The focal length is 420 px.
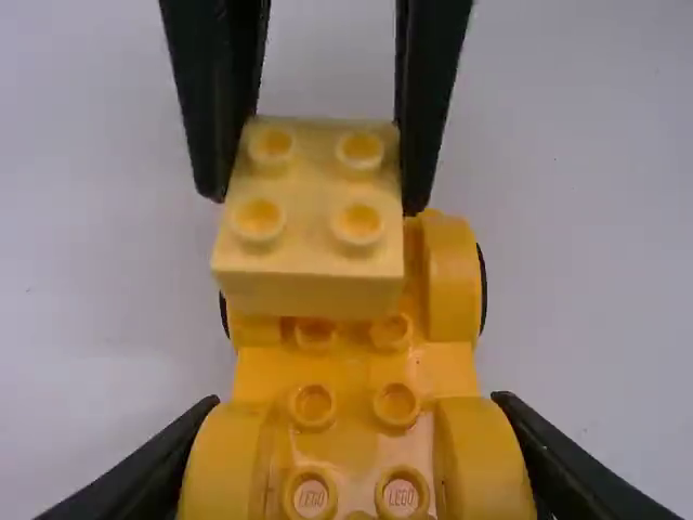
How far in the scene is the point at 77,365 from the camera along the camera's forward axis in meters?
0.110

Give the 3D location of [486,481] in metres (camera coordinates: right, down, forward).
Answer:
(0.020, 0.034, 0.066)

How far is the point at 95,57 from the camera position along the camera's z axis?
0.198 meters

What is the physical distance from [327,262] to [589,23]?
23.1 centimetres

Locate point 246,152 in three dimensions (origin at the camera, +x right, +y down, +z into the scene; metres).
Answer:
(-0.021, -0.022, 0.082)

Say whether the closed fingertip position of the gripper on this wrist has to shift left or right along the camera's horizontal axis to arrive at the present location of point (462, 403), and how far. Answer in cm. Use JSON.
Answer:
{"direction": "right", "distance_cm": 2.0}

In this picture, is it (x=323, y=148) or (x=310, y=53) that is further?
(x=310, y=53)

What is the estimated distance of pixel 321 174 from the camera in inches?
3.18

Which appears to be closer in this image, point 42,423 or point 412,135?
point 412,135

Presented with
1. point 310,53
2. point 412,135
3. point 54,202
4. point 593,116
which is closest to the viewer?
point 412,135

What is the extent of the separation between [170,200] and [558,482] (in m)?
0.136

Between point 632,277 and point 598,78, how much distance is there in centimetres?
11.1

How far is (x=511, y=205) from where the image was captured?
14.4 cm

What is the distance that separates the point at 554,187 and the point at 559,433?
3.98 inches

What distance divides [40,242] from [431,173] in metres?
0.129

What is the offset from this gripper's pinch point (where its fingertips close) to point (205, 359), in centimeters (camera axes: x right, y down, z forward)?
(-4.0, -0.9, 1.7)

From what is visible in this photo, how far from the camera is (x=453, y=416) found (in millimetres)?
78

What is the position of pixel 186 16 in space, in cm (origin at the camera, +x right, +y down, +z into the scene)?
(-2.6, -3.8, 6.4)

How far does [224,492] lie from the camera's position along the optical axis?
0.211 ft

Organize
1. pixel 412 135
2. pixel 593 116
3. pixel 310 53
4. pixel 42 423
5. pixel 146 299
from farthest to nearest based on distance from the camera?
1. pixel 310 53
2. pixel 593 116
3. pixel 146 299
4. pixel 42 423
5. pixel 412 135

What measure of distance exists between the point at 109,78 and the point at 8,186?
0.070 m

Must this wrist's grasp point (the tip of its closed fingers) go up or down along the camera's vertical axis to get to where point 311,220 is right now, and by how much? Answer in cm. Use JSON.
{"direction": "up", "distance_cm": 4.2}

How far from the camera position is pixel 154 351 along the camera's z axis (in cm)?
11.3

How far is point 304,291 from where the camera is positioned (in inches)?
3.02

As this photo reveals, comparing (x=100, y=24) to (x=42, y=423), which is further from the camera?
(x=100, y=24)

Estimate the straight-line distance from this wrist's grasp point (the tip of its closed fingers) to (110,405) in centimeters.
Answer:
6.2

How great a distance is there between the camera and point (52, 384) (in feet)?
0.352
